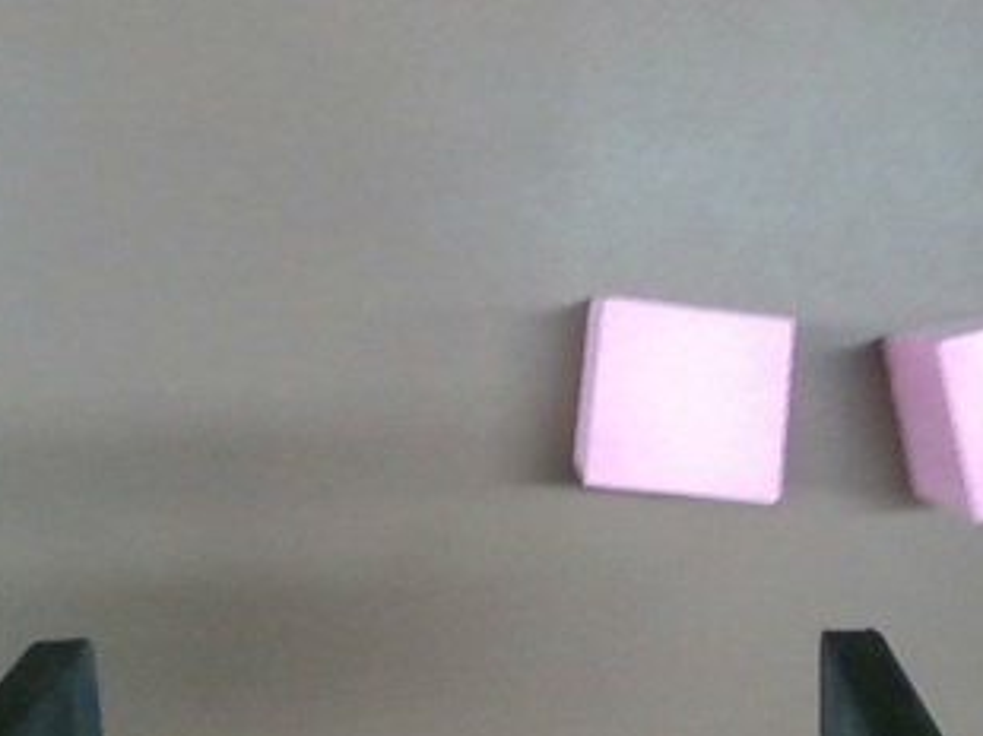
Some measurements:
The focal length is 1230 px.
what is distance of the pink block located at column 686, row 382 to the camera
A rough figure will do. Tell me briefly.
That's 39 cm.
How wide is the pink block located at column 686, row 382 from the gripper's point of view? A rough figure will do. Tell me briefly.
My estimate is 7 cm.
